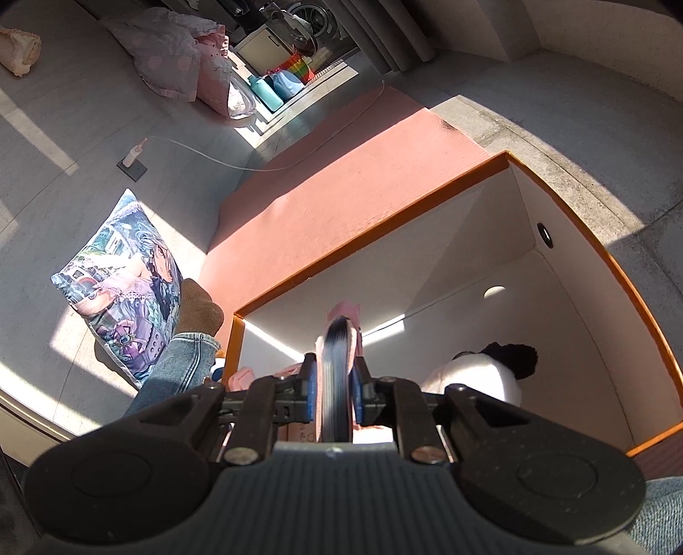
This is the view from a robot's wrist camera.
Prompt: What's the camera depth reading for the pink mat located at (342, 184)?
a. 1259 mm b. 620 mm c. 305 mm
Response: b.

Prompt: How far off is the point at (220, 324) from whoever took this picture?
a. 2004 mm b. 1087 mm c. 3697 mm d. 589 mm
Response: d.

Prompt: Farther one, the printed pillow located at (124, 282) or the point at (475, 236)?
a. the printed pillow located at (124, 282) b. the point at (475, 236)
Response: a.

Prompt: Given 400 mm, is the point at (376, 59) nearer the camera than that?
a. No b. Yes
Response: a.

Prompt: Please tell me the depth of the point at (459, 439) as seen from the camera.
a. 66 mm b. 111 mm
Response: a.

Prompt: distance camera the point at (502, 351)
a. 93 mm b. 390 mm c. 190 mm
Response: c.

